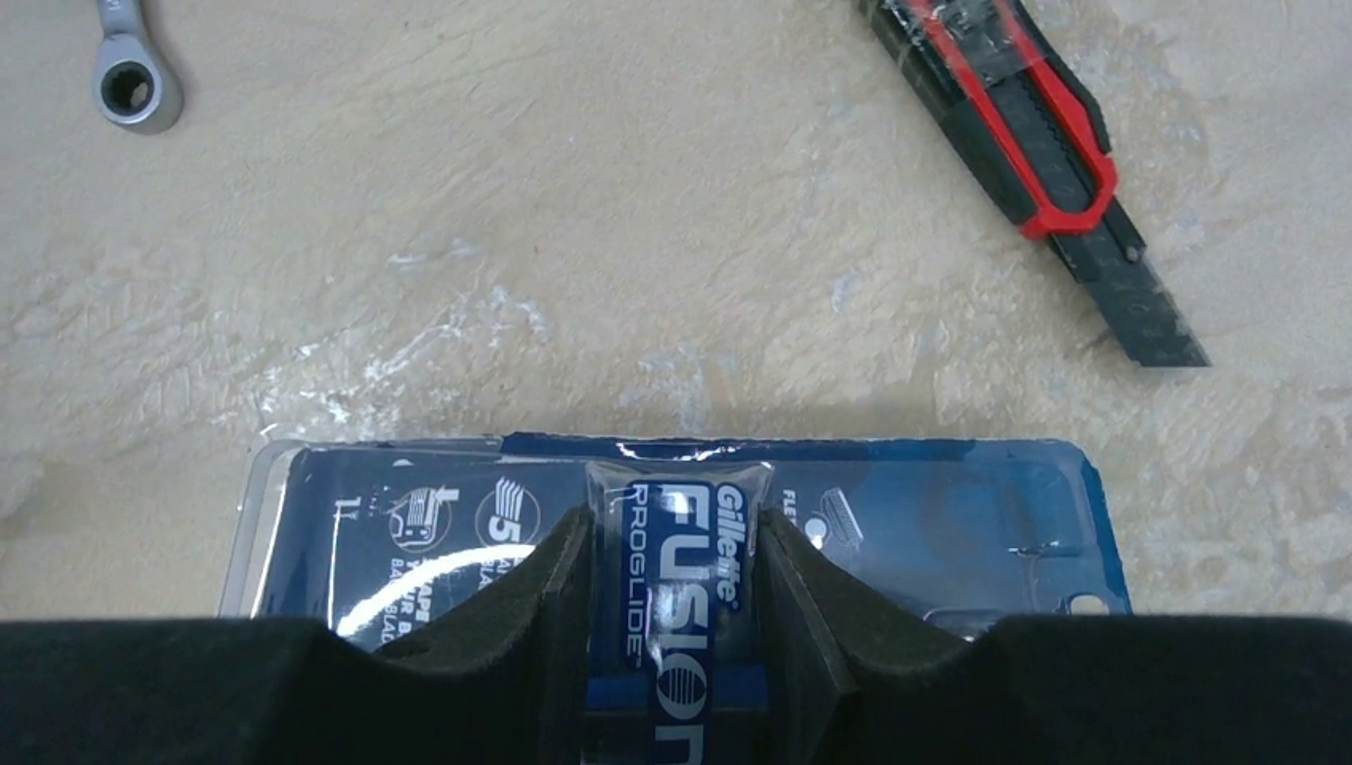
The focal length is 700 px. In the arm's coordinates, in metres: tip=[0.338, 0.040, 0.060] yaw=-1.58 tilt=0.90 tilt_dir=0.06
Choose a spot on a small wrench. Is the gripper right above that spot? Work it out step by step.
Small wrench: pixel (137, 94)
Going straight down, the gripper lands at: (680, 514)
Offset right in the image ≈ -0.168 m
Offset up in the image ≈ 0.120 m
Image right, in the arm's axes = (cos(yaw), sin(yaw)) = (cos(-1.58), sin(-1.58)) = (-0.009, -1.000)
Image up, in the arm's axes = (-sin(yaw), cos(yaw)) = (1.000, -0.009)
Move = offset right · image right + offset up · image up = -0.168 · (-0.009, -1.000) + 0.120 · (1.000, -0.009) = (0.122, 0.167) m
New position = tip + move = (0.338, 0.040) + (0.122, 0.167) = (0.460, 0.207) m
Length of the move = √(0.122² + 0.167²) = 0.207 m
Lined up (within 0.02 m)? 0.207 ≥ 0.02, so no
